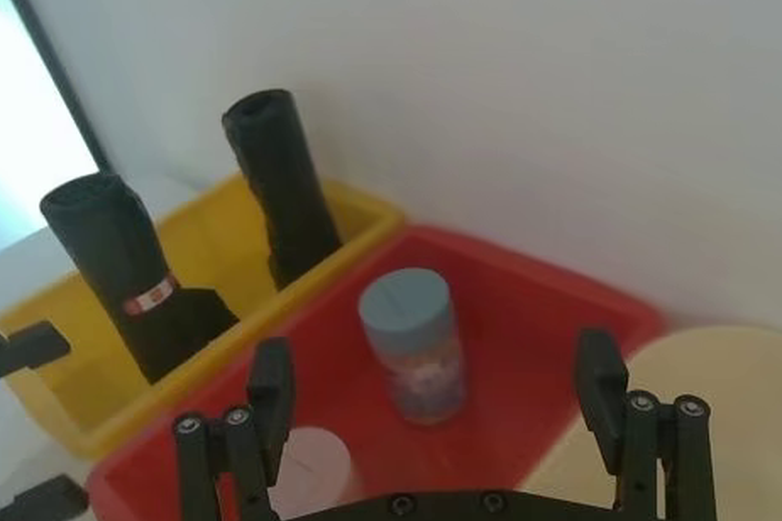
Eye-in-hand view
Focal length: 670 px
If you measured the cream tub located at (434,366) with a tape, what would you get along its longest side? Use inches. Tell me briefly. From one end to the other, the cream tub located at (434,366) is roughly 3.5 in.
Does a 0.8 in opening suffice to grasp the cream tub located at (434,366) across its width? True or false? False.
